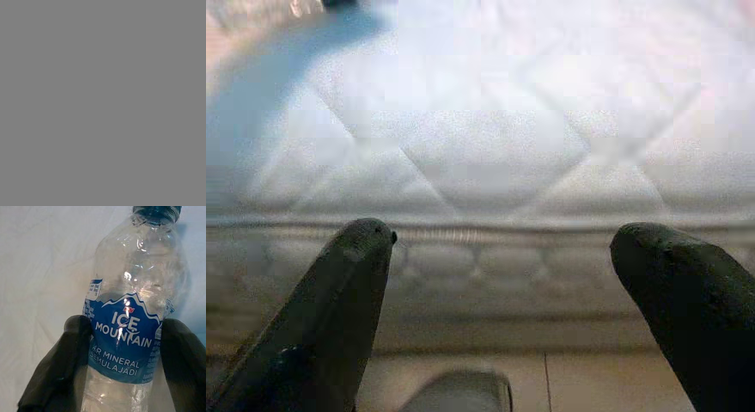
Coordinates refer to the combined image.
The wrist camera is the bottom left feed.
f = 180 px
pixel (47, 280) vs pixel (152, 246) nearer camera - pixel (152, 246)
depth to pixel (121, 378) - 9.3cm
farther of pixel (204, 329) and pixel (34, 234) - pixel (34, 234)
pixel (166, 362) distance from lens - 8.4cm
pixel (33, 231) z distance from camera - 24.5cm
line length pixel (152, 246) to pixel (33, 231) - 20.7cm
